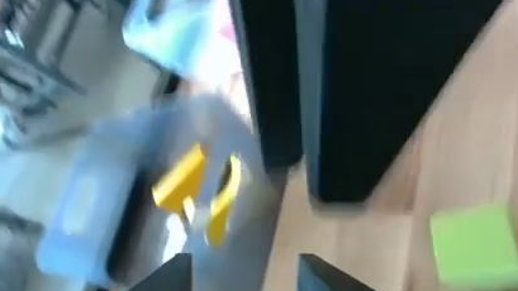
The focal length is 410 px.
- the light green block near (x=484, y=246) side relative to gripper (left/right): Right.
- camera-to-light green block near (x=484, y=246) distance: 170 millimeters.
